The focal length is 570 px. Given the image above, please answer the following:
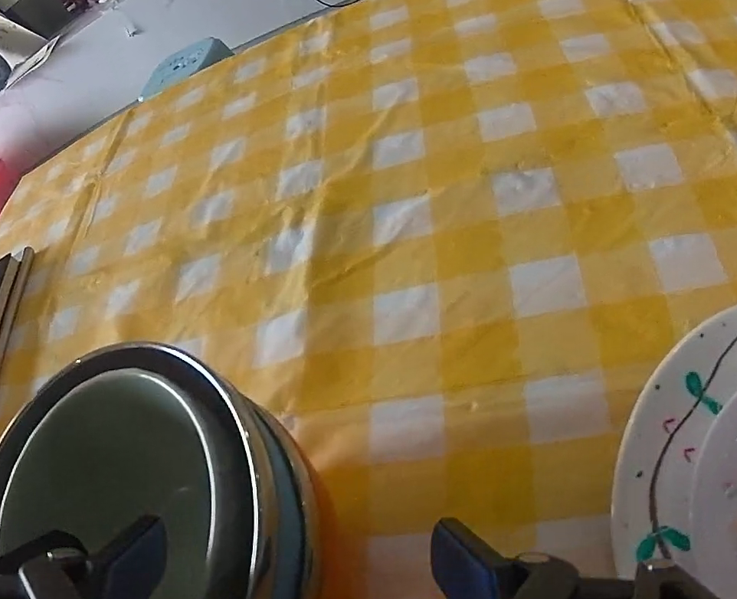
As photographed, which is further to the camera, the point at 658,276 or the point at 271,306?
the point at 271,306

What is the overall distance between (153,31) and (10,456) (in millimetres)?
1557

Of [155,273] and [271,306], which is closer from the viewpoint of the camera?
[271,306]

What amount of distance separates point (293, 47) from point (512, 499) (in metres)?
0.395

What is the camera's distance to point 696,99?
0.256 metres

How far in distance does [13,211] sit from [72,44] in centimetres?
117.4

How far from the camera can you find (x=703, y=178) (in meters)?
0.229

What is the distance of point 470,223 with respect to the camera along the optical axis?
0.266 m

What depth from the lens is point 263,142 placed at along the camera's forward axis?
1.234ft

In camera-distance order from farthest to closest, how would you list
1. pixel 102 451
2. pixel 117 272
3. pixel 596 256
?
pixel 117 272 → pixel 596 256 → pixel 102 451

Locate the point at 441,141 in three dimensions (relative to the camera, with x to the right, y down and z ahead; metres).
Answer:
(0.041, -0.087, 0.306)

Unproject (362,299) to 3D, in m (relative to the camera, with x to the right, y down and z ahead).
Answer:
(-0.003, 0.000, 0.265)

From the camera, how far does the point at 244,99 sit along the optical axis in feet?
1.385

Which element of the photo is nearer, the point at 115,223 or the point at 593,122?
the point at 593,122

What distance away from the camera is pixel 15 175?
5.434ft

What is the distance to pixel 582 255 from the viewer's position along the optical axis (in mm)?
233

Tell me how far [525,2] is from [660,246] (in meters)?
0.231

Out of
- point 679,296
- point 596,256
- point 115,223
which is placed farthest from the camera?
point 115,223

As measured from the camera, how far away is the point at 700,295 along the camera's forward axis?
7.95 inches

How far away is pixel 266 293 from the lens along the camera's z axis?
29.3 cm

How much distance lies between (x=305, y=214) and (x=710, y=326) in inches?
8.42

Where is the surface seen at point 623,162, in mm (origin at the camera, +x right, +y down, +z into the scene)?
(123, -69, 252)
